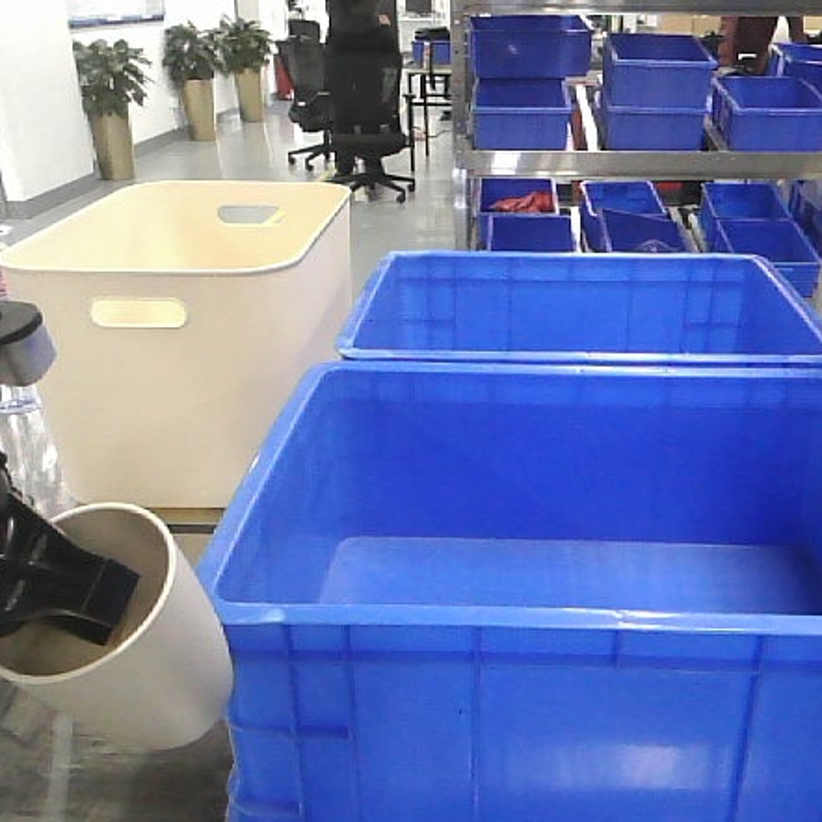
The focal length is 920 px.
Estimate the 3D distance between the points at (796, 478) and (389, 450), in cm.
33.3
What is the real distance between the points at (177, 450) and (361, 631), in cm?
43.0
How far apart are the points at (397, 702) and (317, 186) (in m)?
0.742
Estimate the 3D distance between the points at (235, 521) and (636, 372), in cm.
34.4
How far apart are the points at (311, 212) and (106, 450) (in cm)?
39.1
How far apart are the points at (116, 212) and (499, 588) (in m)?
0.616
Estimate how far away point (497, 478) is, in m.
0.756
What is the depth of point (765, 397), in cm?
71.4
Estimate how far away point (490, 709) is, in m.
0.468
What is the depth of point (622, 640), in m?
0.448
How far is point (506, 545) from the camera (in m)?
0.775
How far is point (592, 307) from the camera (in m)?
1.044
